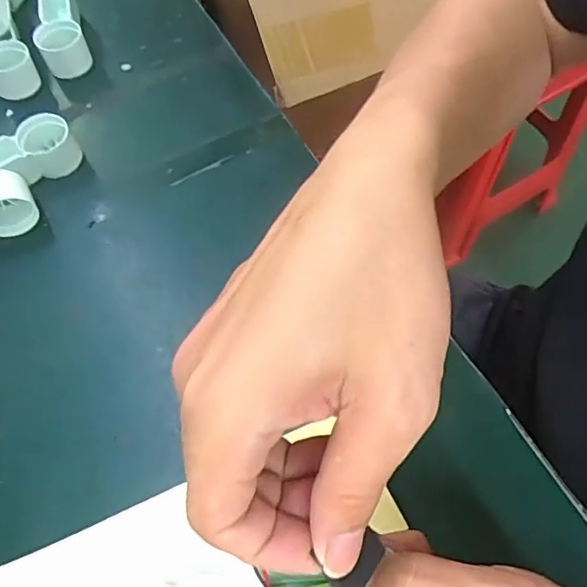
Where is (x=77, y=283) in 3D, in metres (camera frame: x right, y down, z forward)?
(-0.162, -0.007, 0.407)

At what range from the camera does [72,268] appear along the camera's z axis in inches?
16.26

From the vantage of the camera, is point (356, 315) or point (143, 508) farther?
point (143, 508)

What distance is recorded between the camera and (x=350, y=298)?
0.503ft

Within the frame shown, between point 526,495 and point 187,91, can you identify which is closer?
point 526,495

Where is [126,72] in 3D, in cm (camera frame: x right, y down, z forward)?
(-15.6, -20.6, 50.3)

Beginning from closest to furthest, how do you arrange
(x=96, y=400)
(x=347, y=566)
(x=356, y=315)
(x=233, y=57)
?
(x=356, y=315)
(x=347, y=566)
(x=96, y=400)
(x=233, y=57)

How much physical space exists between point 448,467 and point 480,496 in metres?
0.025

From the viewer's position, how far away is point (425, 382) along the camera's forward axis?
6.15 inches

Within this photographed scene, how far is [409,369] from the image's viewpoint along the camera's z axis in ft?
0.507

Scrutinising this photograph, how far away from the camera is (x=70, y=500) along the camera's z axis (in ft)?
1.079

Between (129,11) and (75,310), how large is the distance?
33.2 cm

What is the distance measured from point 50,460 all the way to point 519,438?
0.296m

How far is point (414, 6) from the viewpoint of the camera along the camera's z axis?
2.343 ft

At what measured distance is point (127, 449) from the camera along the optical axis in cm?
34.4

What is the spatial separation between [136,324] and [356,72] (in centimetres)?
29.3

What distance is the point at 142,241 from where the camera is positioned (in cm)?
41.4

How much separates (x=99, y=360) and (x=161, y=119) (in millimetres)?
219

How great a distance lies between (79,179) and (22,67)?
0.133 metres

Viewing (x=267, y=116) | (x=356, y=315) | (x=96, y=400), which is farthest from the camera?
(x=267, y=116)

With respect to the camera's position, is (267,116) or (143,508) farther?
(267,116)

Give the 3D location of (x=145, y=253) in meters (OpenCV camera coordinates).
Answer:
(-0.112, -0.031, 0.408)

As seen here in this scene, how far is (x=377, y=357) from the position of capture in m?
0.153
